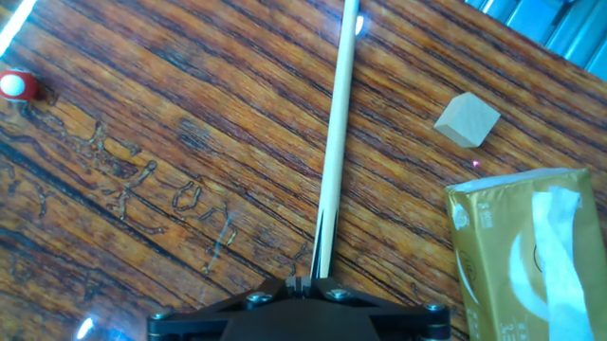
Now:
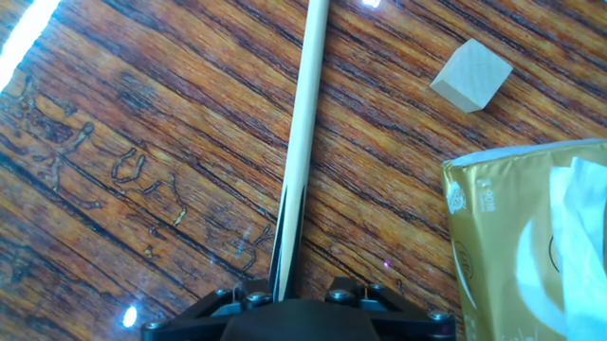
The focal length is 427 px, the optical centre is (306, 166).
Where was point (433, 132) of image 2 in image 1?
[437, 162]
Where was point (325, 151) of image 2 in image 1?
[351, 179]
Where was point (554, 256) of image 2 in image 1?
[537, 260]
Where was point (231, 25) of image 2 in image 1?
[273, 78]
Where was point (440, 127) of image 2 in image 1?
[442, 159]
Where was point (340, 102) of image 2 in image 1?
[362, 140]
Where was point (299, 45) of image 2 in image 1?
[328, 95]
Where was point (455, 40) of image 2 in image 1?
[452, 89]
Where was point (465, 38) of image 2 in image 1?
[460, 88]
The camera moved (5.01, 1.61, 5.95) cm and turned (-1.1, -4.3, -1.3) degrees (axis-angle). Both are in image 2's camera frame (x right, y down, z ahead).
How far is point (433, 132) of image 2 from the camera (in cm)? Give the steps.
In image 1: (437, 162)
Lens distortion: small
With the camera's turn undone = (437, 162) rotated by (1.1, 4.3, 1.3) degrees = (473, 157)
Parallax in x = 473 - 433 = 40 px
Pixels from centre = 473 - 306 = 167 px
Depth = (focal length × move right - pixels from centre × move ahead) / parallax = (427 × 5.01 - 167 × 5.95) / 40 = (2139.27 - 993.65) / 40 = 1145.62 / 40 = 28.6 cm
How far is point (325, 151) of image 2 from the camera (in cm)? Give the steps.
In image 1: (351, 179)
Lens distortion: small
With the camera's turn undone = (351, 179) rotated by (1.1, 4.3, 1.3) degrees = (383, 172)
Parallax in x = 383 - 325 = 58 px
Pixels from centre = 383 - 306 = 77 px
Depth = (focal length × move right - pixels from centre × move ahead) / parallax = (427 × 5.01 - 77 × 5.95) / 58 = (2139.27 - 458.15) / 58 = 1681.12 / 58 = 29.0 cm
